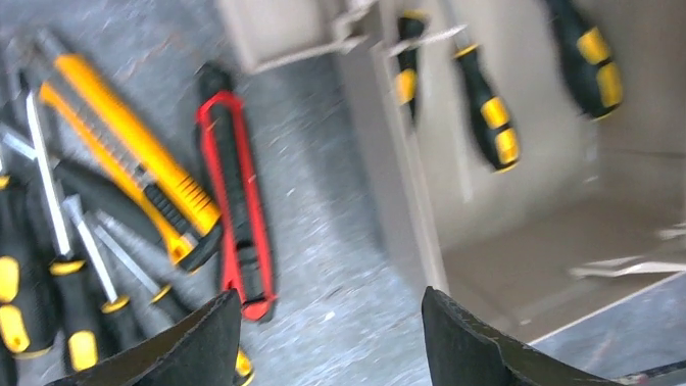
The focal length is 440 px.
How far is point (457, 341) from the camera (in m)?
0.107
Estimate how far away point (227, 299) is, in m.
0.131
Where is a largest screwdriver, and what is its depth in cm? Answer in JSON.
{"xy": [22, 286], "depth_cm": 23.1}
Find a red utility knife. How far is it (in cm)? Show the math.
Location: (224, 137)
Opposite edges: (212, 63), (254, 319)
Apparent span = sqrt((254 - 212)^2 + (319 - 63)^2) = 259 px
Real span: about 15.6 cm
Distance from the camera = focal length * real span / apparent span = 440 * 15.6 / 259 = 26.5 cm
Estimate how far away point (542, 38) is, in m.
0.296
